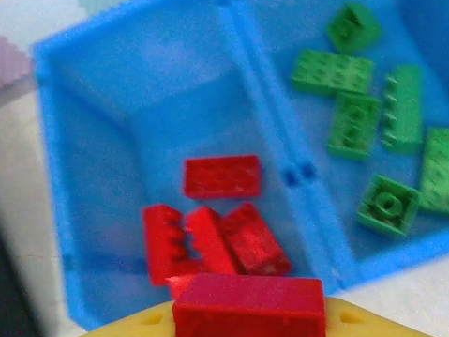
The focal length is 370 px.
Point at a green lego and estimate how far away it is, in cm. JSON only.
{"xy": [387, 211], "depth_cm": 25.6}
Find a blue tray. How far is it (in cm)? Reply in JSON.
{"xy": [176, 75], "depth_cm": 34.0}
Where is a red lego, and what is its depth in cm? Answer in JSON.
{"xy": [251, 331], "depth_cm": 7.2}
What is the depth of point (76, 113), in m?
0.285
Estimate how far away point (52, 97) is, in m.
0.262
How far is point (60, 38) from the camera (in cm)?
26.9
